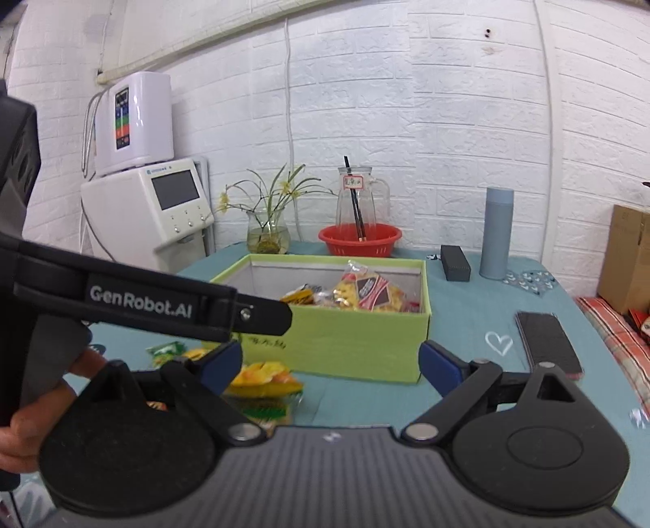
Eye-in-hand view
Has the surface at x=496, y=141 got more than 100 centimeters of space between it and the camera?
no
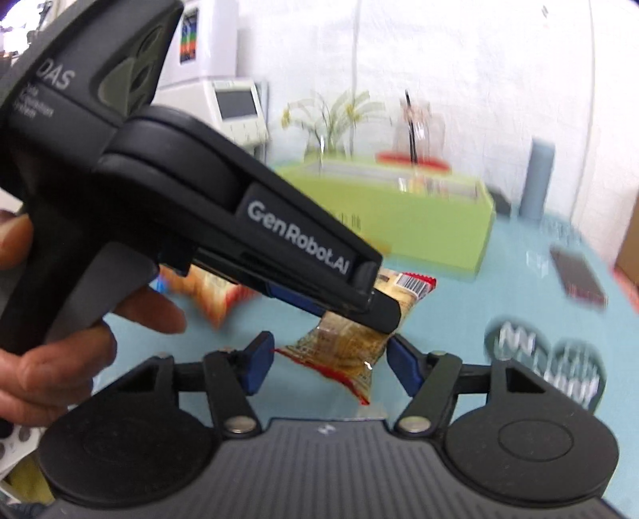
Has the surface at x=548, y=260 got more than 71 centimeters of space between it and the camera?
no
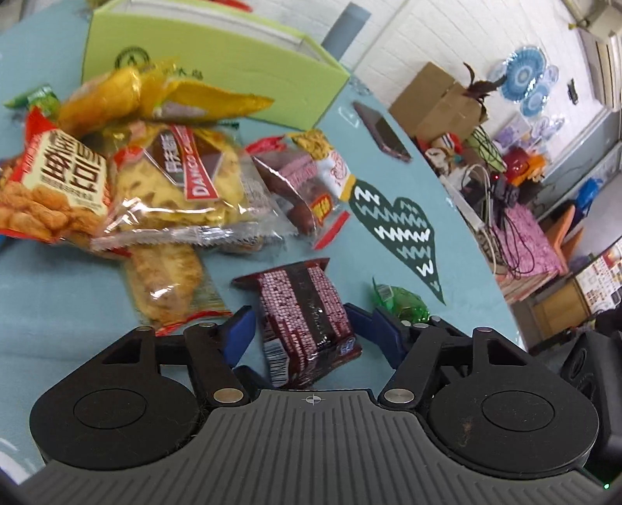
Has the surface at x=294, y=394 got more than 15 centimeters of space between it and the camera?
no
